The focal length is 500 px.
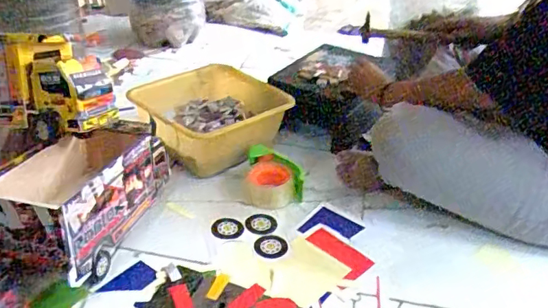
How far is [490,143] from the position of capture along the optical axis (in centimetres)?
83.3

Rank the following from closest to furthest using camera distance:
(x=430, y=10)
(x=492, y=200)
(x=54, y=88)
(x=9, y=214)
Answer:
(x=9, y=214), (x=54, y=88), (x=492, y=200), (x=430, y=10)

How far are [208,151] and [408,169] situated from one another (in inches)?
15.40

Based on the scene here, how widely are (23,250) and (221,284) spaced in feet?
1.038

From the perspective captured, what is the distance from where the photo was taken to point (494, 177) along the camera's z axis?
83.5 cm

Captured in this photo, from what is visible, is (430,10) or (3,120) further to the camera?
(430,10)

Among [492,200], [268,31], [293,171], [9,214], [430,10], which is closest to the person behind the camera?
[9,214]

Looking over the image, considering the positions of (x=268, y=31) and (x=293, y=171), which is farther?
(x=268, y=31)

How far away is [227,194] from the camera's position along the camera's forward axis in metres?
0.959

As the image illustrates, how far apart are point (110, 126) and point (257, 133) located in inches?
11.66

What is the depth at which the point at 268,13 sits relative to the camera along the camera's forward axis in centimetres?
174.3

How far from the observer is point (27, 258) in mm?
662

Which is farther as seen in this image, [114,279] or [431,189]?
[431,189]

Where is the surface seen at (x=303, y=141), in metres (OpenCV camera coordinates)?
(0.063, -0.027, 1.059)

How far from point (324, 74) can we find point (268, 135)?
0.631 feet

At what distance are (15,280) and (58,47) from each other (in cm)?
34.0

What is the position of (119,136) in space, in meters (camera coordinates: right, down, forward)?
(-0.257, -0.029, 0.829)

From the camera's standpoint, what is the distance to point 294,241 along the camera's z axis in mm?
850

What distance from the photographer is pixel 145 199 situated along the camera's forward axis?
847 mm

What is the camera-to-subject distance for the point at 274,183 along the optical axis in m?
0.973

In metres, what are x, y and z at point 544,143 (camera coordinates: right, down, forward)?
(0.429, -0.017, 0.791)

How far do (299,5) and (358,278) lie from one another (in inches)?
46.89

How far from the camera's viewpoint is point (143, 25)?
5.178ft
